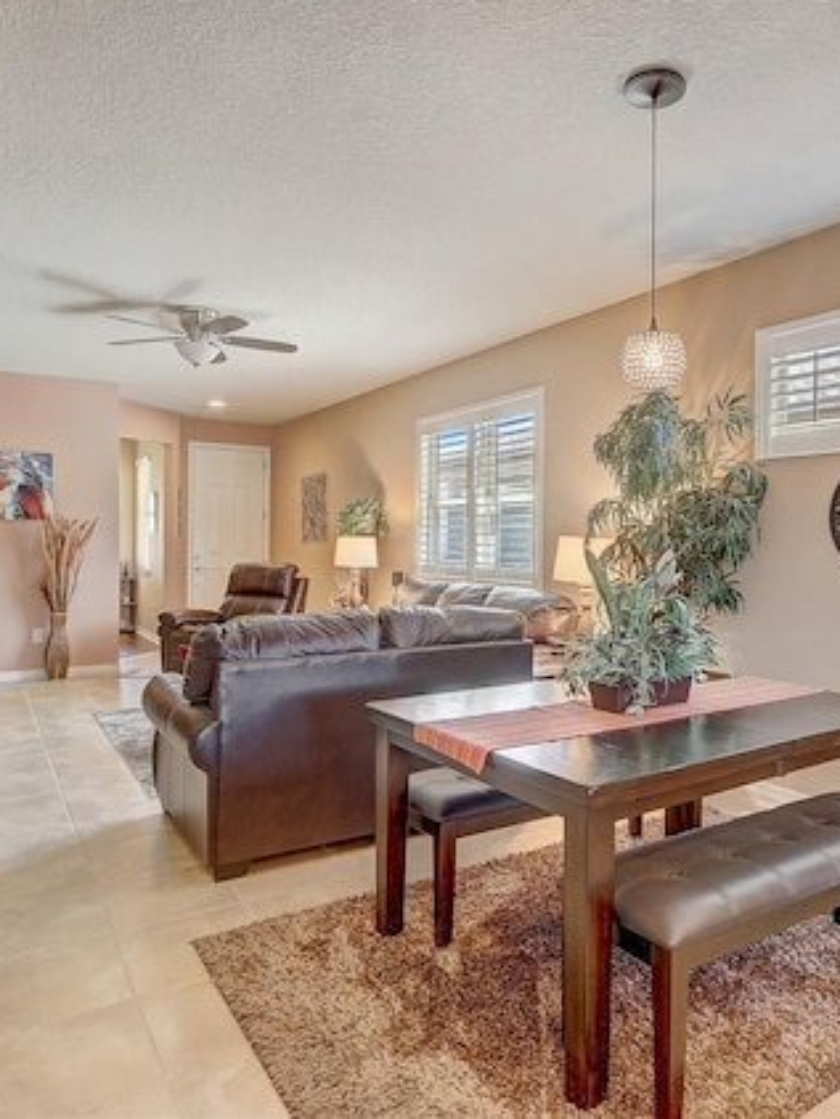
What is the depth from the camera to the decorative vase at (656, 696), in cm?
238.9
